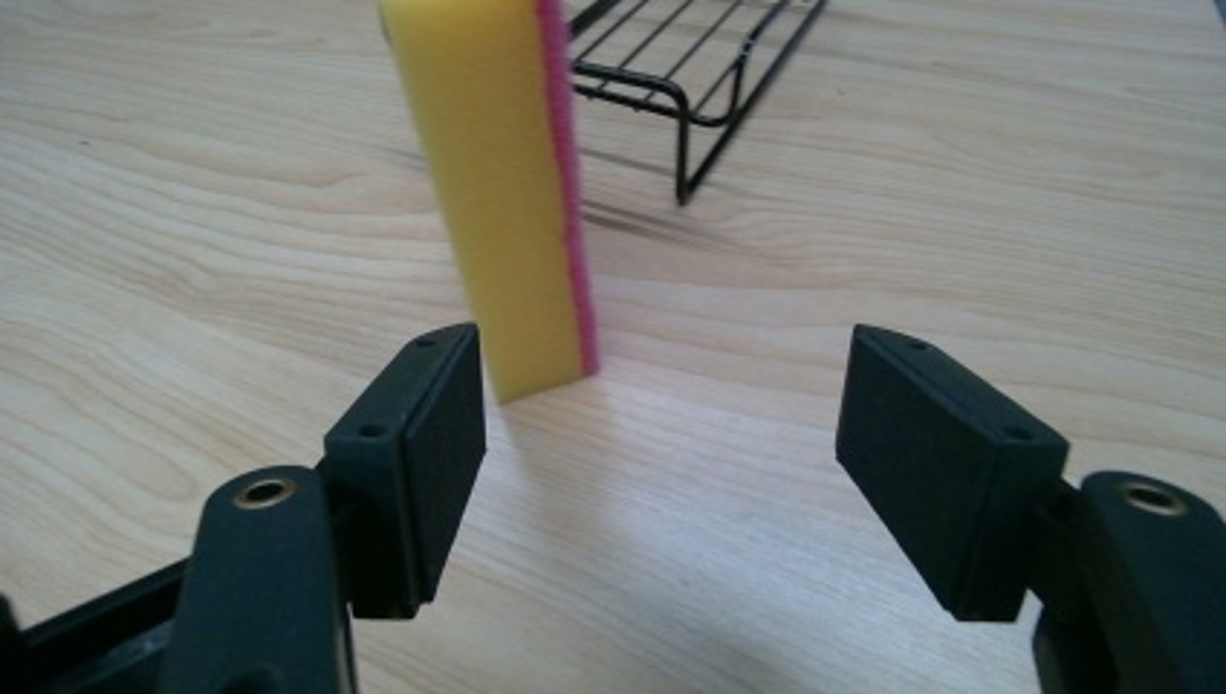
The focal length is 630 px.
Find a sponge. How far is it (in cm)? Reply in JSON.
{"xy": [478, 50], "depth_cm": 10.5}
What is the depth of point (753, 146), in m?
0.25
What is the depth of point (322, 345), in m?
0.19
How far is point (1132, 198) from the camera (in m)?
0.22
